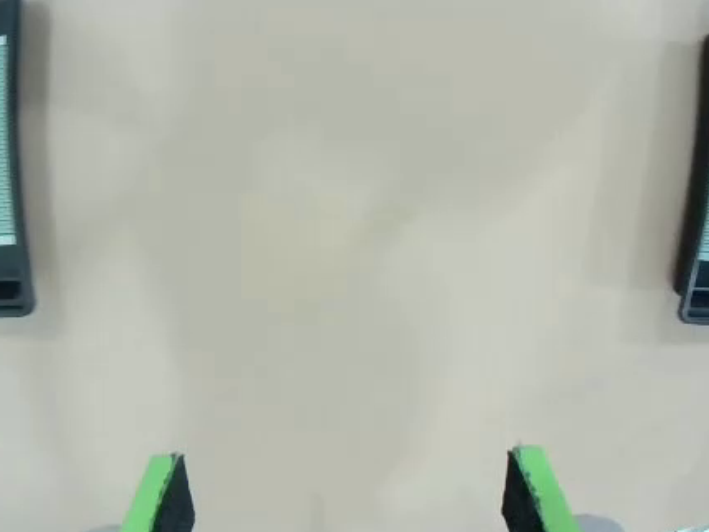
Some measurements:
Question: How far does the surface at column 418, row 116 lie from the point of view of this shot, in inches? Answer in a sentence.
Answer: The camera is separated from the surface at column 418, row 116 by 12.3 in.

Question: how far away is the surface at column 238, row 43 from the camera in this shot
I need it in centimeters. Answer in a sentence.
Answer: In camera coordinates, the surface at column 238, row 43 has a depth of 29.4 cm.

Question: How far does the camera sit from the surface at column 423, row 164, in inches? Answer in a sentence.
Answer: The surface at column 423, row 164 has a depth from the camera of 12.6 in.

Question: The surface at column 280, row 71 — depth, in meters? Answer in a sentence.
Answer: The distance between the lens and the surface at column 280, row 71 is 0.300 m.

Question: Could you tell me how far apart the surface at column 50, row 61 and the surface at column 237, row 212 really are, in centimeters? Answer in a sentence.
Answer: The surface at column 50, row 61 and the surface at column 237, row 212 sit about 13.6 cm from each other.

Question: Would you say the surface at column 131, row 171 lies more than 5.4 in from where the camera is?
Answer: yes

